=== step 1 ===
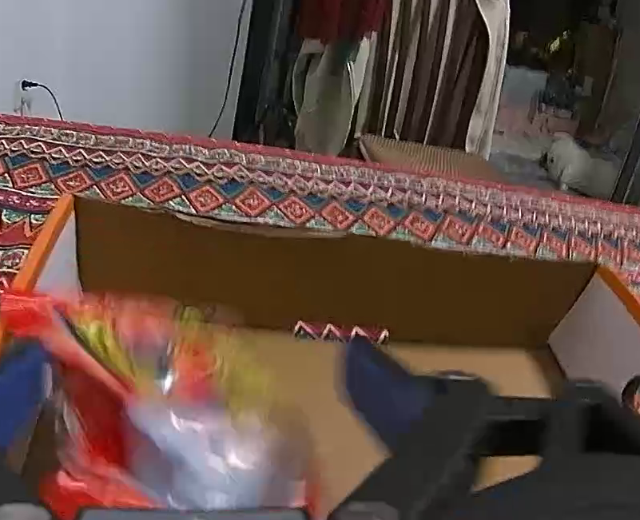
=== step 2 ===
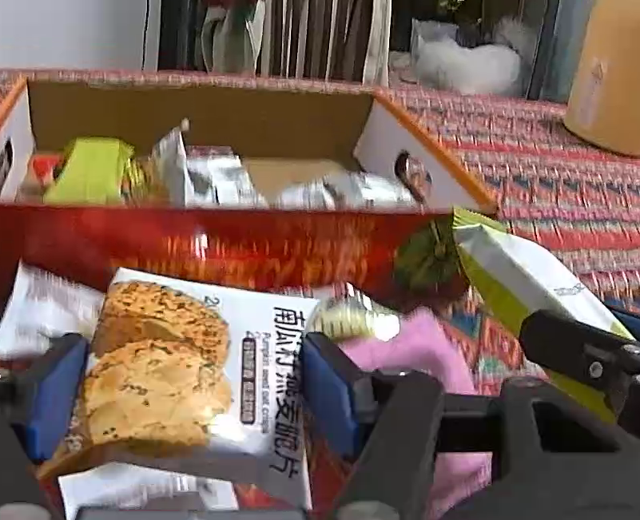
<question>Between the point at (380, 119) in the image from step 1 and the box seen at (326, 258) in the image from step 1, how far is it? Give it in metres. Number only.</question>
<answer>1.33</answer>
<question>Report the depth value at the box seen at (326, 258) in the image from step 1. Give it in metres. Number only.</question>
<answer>0.32</answer>
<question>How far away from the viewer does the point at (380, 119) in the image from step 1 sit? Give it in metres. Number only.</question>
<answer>1.59</answer>
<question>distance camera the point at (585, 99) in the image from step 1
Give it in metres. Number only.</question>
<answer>3.61</answer>
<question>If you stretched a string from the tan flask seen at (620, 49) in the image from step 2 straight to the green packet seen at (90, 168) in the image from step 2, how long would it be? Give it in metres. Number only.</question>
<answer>0.70</answer>
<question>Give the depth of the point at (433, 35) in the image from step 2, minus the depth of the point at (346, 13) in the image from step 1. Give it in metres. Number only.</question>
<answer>2.39</answer>
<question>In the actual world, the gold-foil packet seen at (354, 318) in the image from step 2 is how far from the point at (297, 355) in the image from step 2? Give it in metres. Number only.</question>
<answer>0.17</answer>
